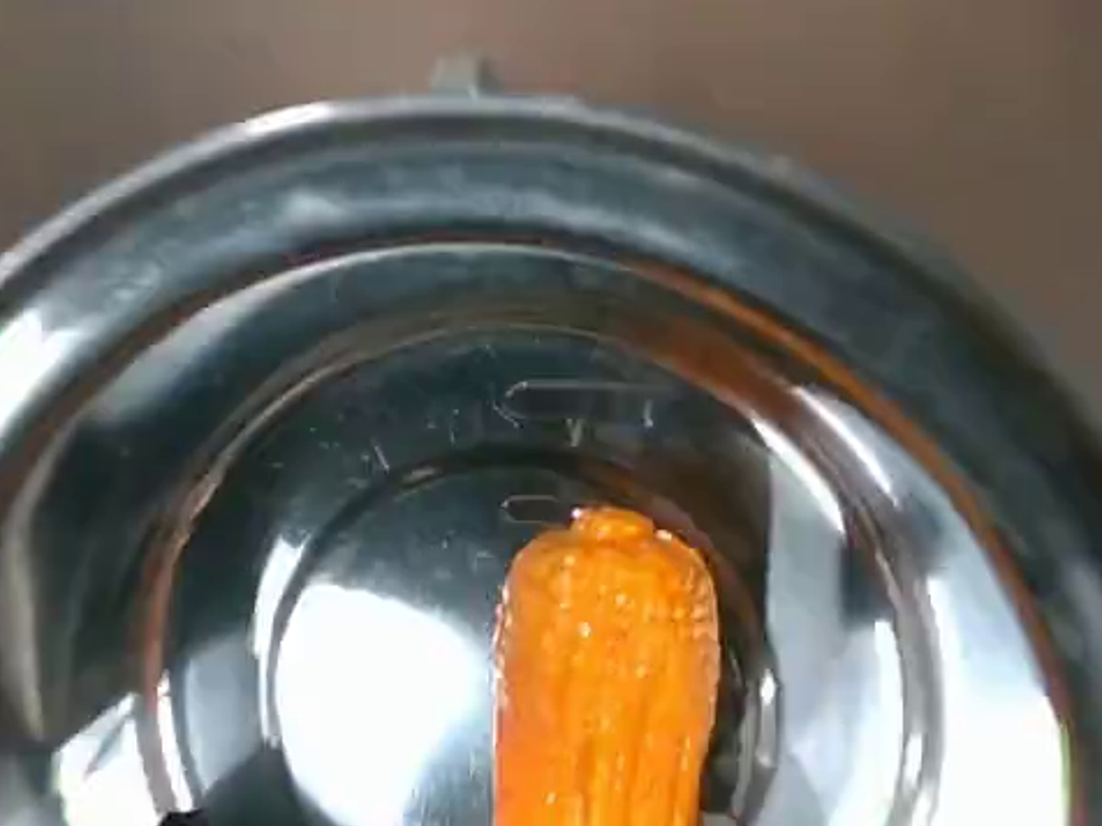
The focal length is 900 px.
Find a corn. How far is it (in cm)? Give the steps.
Position in the image: (605, 637)
Edge pixels: (495, 785), (697, 790)
Span in the image = √((697 − 495)² + (790 − 785)²) = 202 px
Physical span ≈ 3.6 cm
Depth = focal length × physical span ÷ span in the image = 900 × 3.6 ÷ 202 = 16.0 cm
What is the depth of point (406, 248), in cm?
17.1
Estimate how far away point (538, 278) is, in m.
0.18
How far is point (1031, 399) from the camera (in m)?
0.14
